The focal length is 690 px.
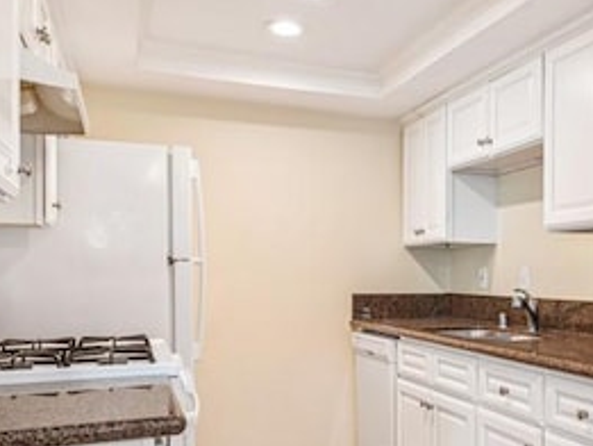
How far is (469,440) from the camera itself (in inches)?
103

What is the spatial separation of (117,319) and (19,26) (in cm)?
141

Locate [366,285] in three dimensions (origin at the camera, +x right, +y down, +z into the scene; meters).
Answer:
(0.45, 0.39, 4.21)

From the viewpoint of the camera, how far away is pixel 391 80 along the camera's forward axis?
3720mm

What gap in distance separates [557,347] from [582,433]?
543mm

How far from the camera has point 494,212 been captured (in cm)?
370

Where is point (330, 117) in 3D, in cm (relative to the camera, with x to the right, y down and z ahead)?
(23, -63, 424)

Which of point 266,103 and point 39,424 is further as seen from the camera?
point 266,103

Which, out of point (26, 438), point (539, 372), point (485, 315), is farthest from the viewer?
point (485, 315)

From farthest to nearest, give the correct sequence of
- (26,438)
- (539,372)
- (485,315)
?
(485,315) → (539,372) → (26,438)

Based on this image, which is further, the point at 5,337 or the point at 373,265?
the point at 373,265

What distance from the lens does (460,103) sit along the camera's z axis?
11.5 feet

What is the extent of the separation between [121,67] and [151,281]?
1.14 m

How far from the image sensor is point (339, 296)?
4.18 m

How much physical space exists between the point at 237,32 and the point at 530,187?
1.60 metres

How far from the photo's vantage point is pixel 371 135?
170 inches

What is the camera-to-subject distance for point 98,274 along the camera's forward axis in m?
3.00

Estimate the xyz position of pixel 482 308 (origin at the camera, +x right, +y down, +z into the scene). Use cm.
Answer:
(107, 49, 379)

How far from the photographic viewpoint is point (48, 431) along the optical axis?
4.31 ft

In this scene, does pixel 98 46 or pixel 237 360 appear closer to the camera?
pixel 98 46

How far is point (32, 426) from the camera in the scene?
4.37 feet

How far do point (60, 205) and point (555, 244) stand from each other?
84.7 inches

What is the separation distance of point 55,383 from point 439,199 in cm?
238
